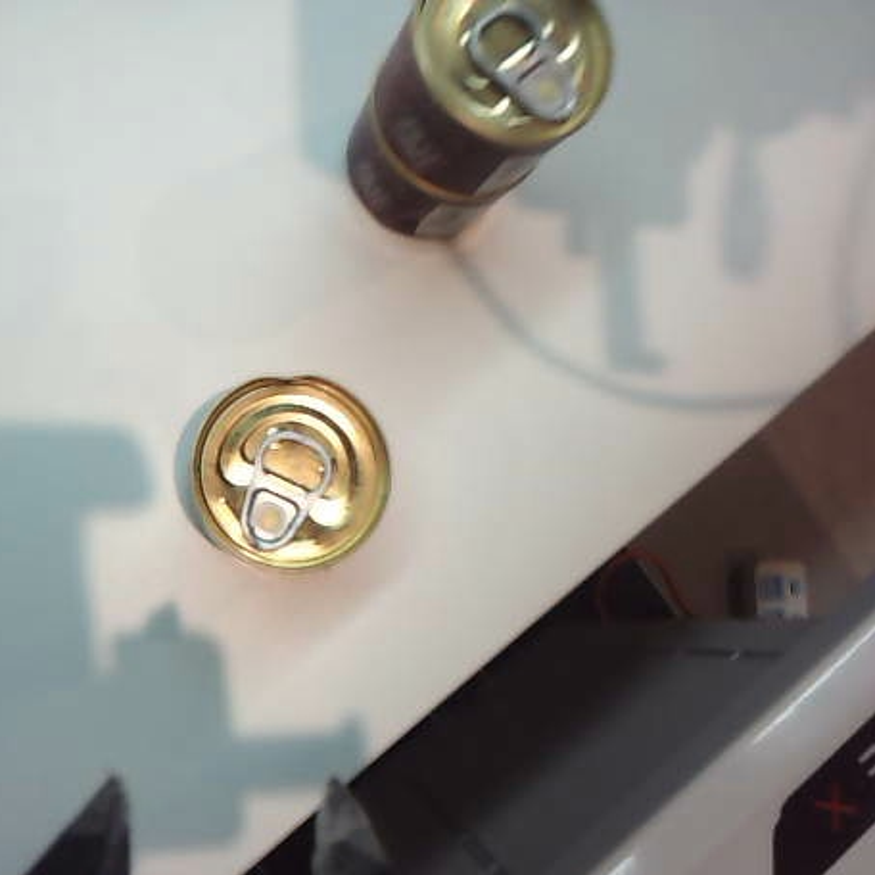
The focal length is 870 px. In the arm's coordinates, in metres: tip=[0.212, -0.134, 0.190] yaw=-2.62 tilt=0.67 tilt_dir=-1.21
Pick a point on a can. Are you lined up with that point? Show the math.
Can: pixel (290, 471)
Going straight down, the gripper lands at: (202, 676)
Offset right in the picture ≈ 0.020 m
Offset up in the picture ≈ 0.057 m
Picture right, in the arm's axes = (cos(yaw), sin(yaw)) = (cos(-2.62), sin(-2.62)) = (-0.867, -0.498)
Picture up, in the arm's axes = (-sin(yaw), cos(yaw)) = (0.498, -0.867)
Move = offset right * picture right + offset up * picture up = 0.020 * (-0.867, -0.498) + 0.057 * (0.498, -0.867) = (0.011, -0.059) m
Goal = tip + move = (0.212, -0.134) + (0.011, -0.059) = (0.223, -0.193) m
Distance to move = sqrt(0.011^2 + (-0.059)^2) = 0.060 m
Lined up (within 0.02 m)? 0.060 >= 0.02, so no
